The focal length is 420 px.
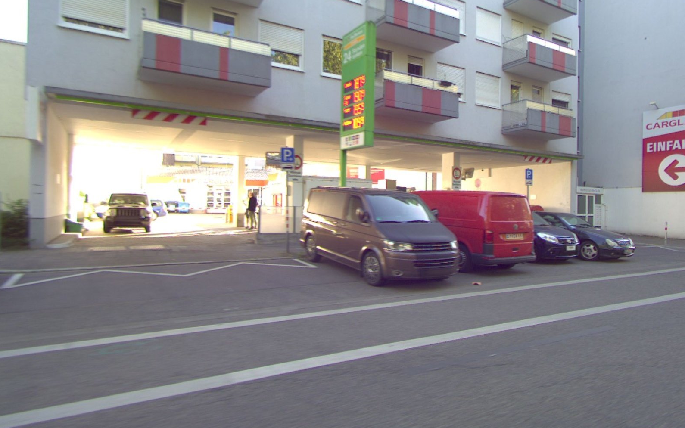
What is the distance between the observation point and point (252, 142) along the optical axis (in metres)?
18.5

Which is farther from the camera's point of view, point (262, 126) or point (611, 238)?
point (262, 126)

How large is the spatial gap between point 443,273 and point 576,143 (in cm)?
1967

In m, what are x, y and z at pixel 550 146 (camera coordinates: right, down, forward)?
(10.61, -3.32, 21.10)

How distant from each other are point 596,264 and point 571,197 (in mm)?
12500

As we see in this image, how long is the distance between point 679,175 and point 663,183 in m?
0.78

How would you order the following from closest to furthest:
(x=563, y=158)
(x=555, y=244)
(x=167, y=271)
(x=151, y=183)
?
(x=167, y=271) → (x=555, y=244) → (x=563, y=158) → (x=151, y=183)

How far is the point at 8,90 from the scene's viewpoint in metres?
18.3

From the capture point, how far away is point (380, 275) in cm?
827

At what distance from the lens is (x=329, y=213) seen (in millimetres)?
10007

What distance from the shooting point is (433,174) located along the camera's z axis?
3211cm

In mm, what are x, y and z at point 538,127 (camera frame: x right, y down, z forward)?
(8701, -3689, 18401)

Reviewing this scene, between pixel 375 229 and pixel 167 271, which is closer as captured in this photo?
pixel 375 229

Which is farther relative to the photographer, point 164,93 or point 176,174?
point 176,174

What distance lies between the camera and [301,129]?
15064 millimetres

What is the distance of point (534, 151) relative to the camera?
20276mm

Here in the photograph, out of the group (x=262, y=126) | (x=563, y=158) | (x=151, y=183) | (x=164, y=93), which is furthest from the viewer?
(x=151, y=183)

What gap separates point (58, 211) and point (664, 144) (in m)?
26.3

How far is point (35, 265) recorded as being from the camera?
911 cm

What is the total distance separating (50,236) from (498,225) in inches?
480

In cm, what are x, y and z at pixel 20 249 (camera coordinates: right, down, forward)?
(-774, 82, 1057)

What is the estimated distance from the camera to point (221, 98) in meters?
13.3

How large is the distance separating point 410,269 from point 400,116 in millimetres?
9827
